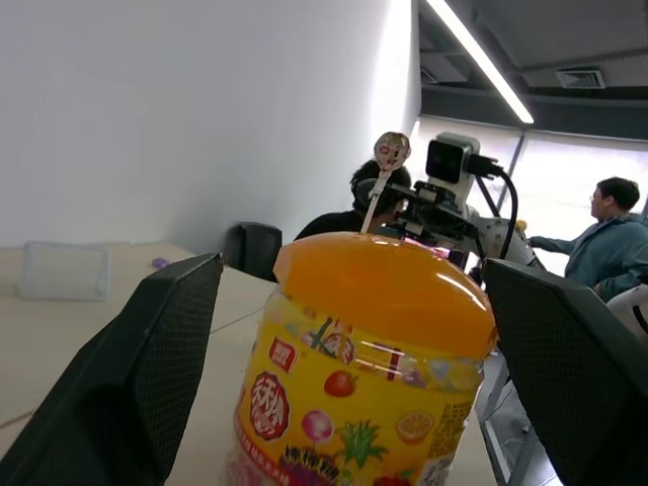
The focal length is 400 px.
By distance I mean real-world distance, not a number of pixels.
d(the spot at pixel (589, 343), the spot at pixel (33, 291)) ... 61.6 centimeters
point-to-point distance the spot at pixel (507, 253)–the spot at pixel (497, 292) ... 37.8 centimeters
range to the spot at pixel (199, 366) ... 8.5 centimeters
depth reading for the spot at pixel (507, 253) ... 43.8 centimeters
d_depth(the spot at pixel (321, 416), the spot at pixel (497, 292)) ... 9.2 centimeters
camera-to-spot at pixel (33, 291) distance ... 51.3 centimeters
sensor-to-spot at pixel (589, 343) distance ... 6.4 centimeters
